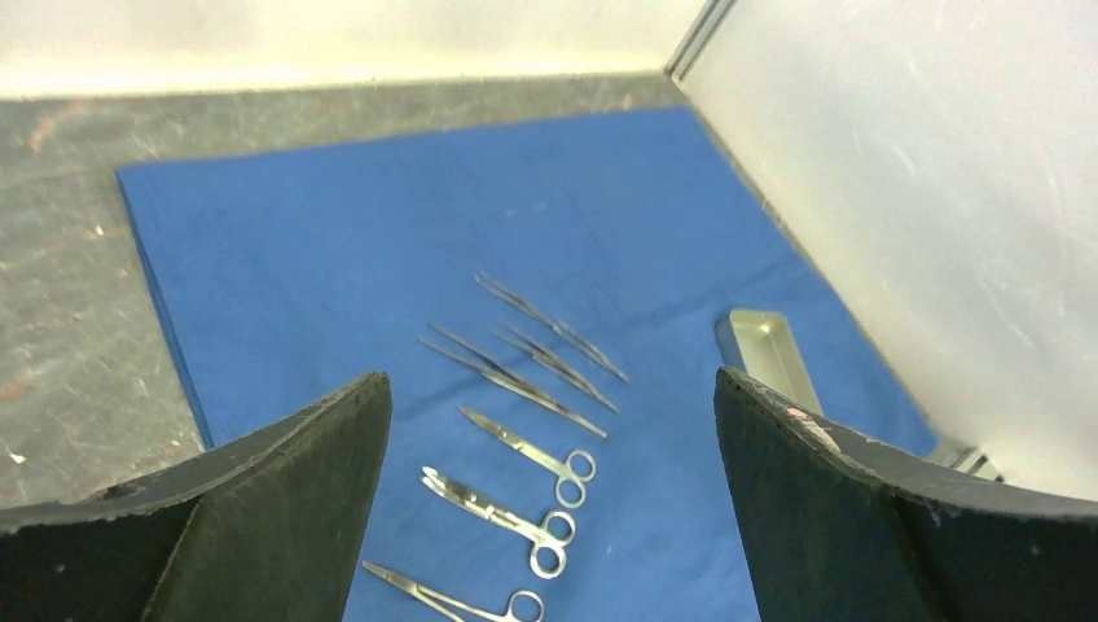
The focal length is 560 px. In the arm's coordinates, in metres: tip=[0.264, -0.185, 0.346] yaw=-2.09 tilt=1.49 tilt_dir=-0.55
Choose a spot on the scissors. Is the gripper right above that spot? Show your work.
Scissors: at (425, 595)
Spot straight below the gripper: (392, 577)
Gap right in the picture ≈ 0.025 m
Gap up in the picture ≈ -0.011 m
Picture right, in the arm's axes = (cos(yaw), sin(yaw)) = (cos(-2.09), sin(-2.09)) = (-0.496, -0.868)
Picture up, in the arm's axes = (-sin(yaw), cos(yaw)) = (0.868, -0.496)
Move = gap right × picture right + gap up × picture up = 0.025 × (-0.496, -0.868) + (-0.011) × (0.868, -0.496) = (-0.022, -0.016) m
Goal = tip + move = (0.264, -0.185) + (-0.022, -0.016) = (0.242, -0.201) m
Distance to move = √((-0.022)² + (-0.016)²) = 0.027 m
Lined up (within 0.02 m)? 0.027 ≥ 0.02, so no
